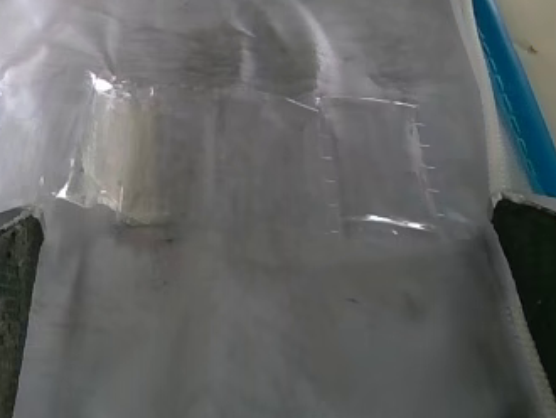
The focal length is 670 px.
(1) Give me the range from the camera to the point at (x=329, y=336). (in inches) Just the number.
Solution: 3.7
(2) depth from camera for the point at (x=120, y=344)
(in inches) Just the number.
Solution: 3.6
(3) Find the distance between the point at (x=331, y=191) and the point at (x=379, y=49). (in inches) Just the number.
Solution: 1.5
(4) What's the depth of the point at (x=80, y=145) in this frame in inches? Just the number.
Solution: 4.4
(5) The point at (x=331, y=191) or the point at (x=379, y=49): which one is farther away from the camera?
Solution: point at (x=379, y=49)
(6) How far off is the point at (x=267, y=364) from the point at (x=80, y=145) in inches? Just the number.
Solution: 1.9
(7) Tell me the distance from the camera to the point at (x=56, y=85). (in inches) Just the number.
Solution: 4.7
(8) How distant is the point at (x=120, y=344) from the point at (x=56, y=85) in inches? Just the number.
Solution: 2.1
